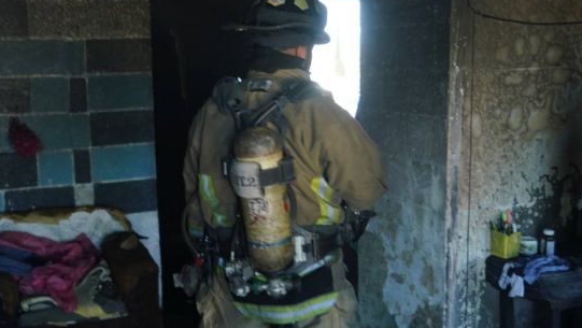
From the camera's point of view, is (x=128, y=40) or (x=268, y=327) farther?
(x=128, y=40)

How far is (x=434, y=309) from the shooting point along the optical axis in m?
3.81

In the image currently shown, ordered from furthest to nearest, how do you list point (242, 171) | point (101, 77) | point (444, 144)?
point (101, 77), point (444, 144), point (242, 171)

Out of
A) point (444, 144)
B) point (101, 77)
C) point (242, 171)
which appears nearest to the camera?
point (242, 171)

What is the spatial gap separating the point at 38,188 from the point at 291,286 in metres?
2.62

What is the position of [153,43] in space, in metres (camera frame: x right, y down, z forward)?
(-1.03, -0.90, 5.29)

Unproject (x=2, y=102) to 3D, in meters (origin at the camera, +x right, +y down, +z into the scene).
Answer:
(-1.84, -0.39, 4.45)

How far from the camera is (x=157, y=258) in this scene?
5.02 metres

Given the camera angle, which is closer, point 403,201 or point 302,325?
point 302,325

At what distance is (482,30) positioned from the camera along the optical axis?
3.58m

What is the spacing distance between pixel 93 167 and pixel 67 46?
2.68 feet

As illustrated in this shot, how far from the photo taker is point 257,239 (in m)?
2.59

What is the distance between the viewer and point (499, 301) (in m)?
3.90

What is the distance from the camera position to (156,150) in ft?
17.6

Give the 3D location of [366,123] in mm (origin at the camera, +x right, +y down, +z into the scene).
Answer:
(438, -239, 4217)

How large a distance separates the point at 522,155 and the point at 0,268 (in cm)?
288

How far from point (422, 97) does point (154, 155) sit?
2.05 metres

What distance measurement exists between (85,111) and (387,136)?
6.66 feet

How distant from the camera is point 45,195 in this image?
4.66 metres

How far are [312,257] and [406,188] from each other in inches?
52.5

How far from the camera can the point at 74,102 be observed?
183 inches

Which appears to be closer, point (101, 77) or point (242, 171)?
point (242, 171)

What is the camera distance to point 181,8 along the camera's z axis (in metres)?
5.25
